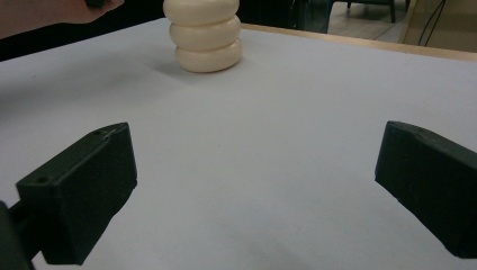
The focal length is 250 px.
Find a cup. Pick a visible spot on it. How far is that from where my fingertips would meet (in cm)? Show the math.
Where the fingertips would meet: pixel (257, 149), depth ≈ 11.2 cm
Cup: pixel (206, 35), depth ≈ 31.6 cm
Ahead = object depth - fingertip depth = 31.6 - 11.2 = 20.4 cm
Right of the fingertips ≈ -5.0 cm
Down from the fingertips ≈ -13.5 cm
Total distance = √(ahead² + right² + down²) = √(20.4² + (-5.0)² + (-13.5)²) = 25.0 cm
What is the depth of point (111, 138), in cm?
7.6
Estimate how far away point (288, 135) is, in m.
0.23
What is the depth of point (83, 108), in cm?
30.1
